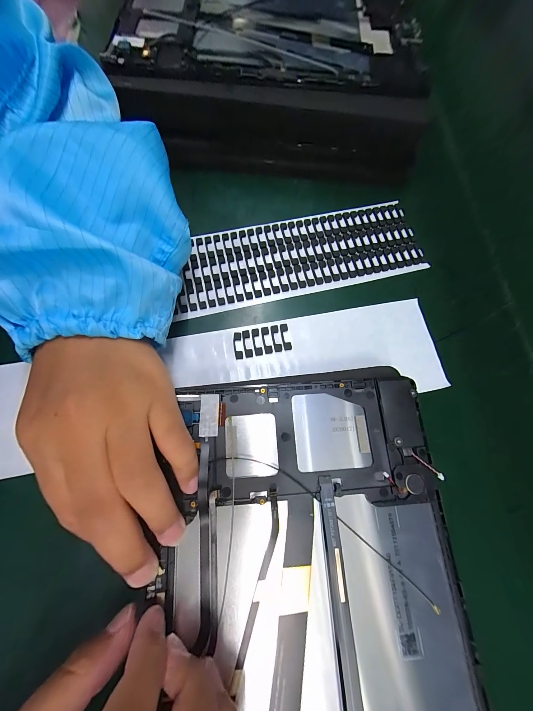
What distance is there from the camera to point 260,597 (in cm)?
12.1

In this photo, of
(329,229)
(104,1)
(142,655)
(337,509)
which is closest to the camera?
(142,655)

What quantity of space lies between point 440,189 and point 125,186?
9.83 inches

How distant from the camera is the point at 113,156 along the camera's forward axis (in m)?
0.137

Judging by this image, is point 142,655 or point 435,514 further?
point 435,514

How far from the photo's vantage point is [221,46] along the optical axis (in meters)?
0.195

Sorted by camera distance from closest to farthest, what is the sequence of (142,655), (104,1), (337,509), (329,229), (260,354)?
(142,655), (337,509), (260,354), (329,229), (104,1)

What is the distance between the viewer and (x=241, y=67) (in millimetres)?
188

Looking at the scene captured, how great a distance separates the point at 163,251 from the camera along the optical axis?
157mm

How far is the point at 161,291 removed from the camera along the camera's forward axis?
0.470 ft

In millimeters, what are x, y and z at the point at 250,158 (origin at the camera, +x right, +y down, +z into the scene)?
(-14, -171, 224)

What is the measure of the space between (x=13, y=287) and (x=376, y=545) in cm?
21.9

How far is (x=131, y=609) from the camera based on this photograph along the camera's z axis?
11.4 cm

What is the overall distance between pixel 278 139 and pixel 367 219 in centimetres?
9.7

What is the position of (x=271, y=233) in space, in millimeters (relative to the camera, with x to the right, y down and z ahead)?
(4, -100, 213)

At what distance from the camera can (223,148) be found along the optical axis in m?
0.217

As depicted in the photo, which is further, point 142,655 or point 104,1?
point 104,1

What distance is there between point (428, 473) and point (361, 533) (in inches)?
1.88

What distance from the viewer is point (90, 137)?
0.133m

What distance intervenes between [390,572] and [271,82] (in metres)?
0.319

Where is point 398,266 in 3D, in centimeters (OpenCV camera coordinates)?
(10.6, -7.2, 20.8)

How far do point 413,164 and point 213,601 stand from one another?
0.325 metres

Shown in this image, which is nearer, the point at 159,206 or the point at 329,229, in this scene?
the point at 159,206
